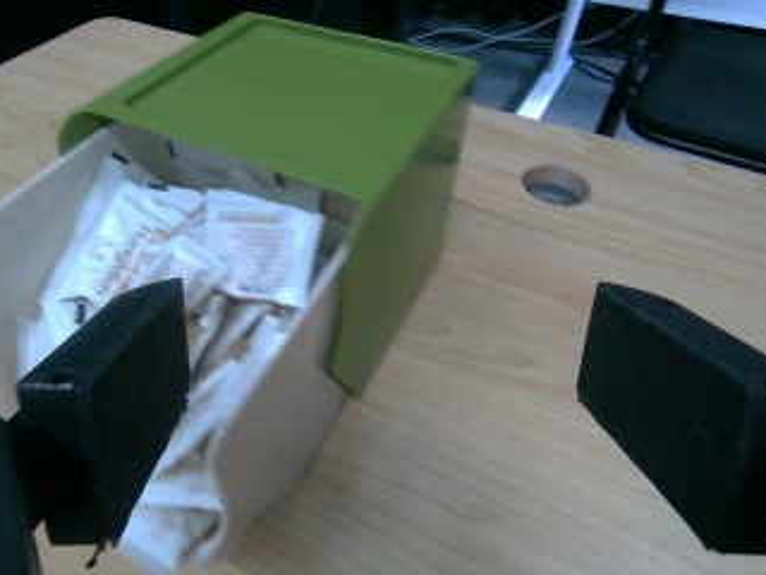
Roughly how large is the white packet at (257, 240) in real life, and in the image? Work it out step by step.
Actual size ≈ 4.1 cm
Edges: (246, 299), (265, 203)
Size in the image = sqrt((265 - 246)^2 + (299 - 203)^2) = 98 px
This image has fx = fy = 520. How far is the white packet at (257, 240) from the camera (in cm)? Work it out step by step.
Distance from the camera = focal length * actual size / size in the image = 520 * 4.1 / 98 = 21.8 cm
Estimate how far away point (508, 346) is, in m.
0.292
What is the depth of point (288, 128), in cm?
21.5
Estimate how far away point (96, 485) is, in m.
0.067
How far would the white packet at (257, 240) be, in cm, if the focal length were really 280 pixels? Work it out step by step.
Distance from the camera = focal length * actual size / size in the image = 280 * 4.1 / 98 = 11.7 cm
